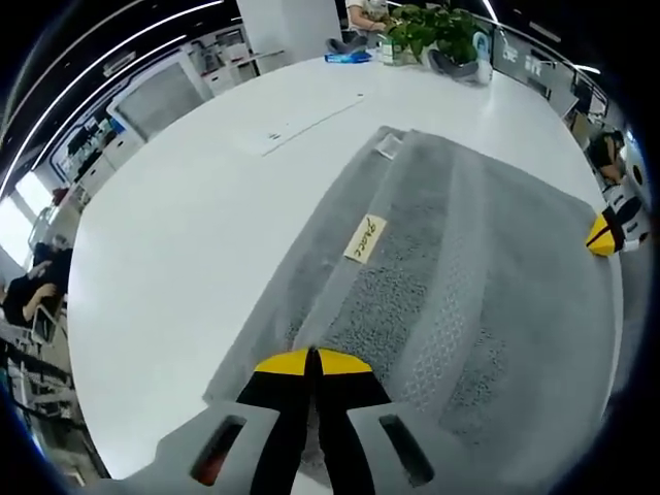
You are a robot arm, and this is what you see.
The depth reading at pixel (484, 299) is 11.1 cm.
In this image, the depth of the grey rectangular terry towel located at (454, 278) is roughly 12.3 cm.
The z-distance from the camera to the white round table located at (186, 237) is 19.8 cm.
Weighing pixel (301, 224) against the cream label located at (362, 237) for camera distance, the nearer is the cream label located at (362, 237).
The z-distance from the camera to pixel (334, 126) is 26.7 cm.
